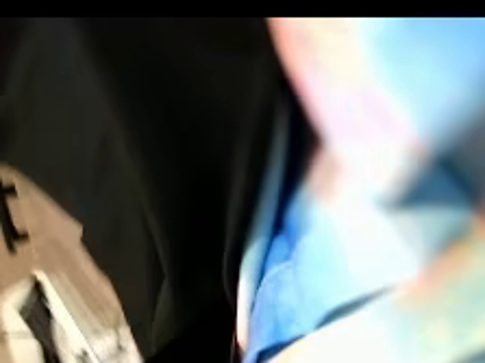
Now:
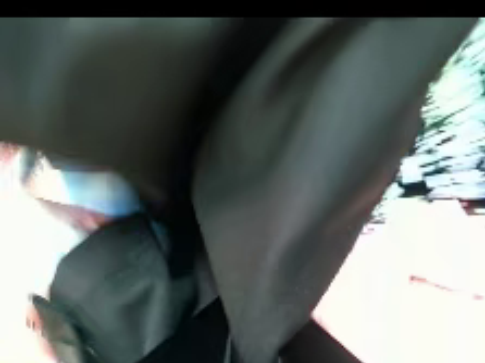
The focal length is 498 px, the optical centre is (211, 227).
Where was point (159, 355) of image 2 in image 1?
on the gripper
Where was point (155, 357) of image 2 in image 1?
on the gripper
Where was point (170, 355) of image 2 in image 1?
on the gripper
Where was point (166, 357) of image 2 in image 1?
on the gripper
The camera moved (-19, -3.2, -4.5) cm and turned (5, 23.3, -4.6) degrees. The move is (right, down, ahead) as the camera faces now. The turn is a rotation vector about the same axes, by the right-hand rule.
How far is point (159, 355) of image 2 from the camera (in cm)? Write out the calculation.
Same point in image 1: it moves with the camera, so can't triangulate
Estimated depth ~ 11.4 cm
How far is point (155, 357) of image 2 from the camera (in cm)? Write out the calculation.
Same point in image 1: it moves with the camera, so can't triangulate
Estimated depth ~ 11.3 cm
